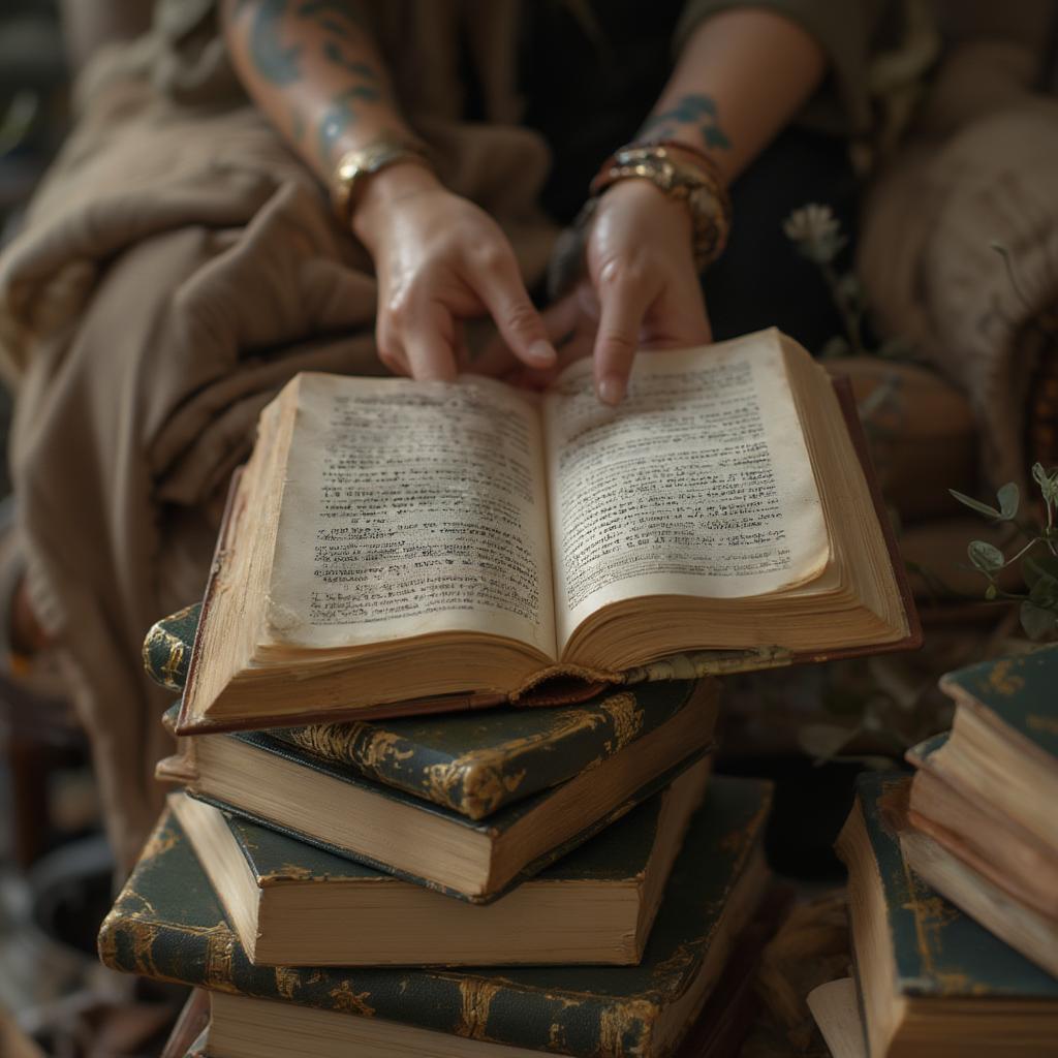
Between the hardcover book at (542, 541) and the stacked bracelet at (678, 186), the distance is 28.9 centimetres.
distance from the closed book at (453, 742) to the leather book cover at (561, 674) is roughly 6.4 centimetres
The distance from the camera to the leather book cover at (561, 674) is 77.1 centimetres.
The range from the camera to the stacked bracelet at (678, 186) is 102.3 centimetres.
